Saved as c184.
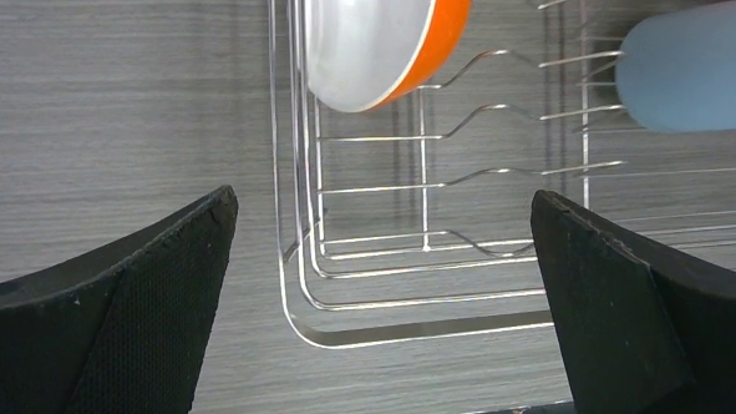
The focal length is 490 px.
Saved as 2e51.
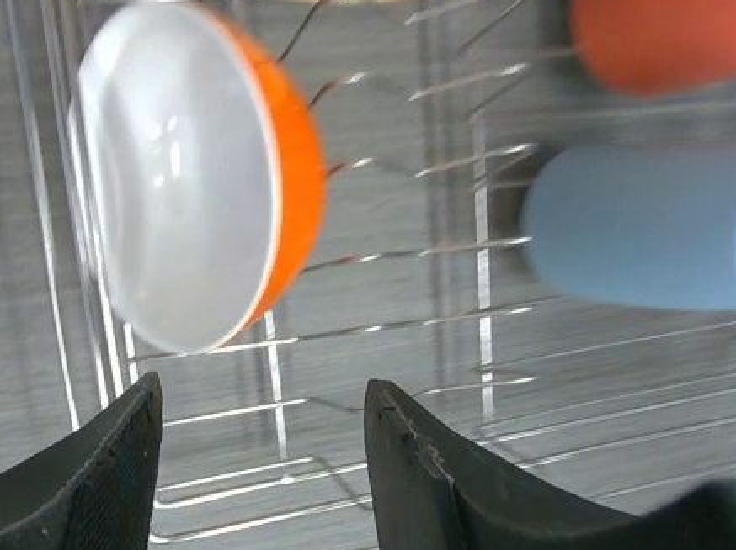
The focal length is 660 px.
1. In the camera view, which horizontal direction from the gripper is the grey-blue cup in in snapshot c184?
Right.
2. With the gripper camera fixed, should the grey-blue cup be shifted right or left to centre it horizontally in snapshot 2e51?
Left.
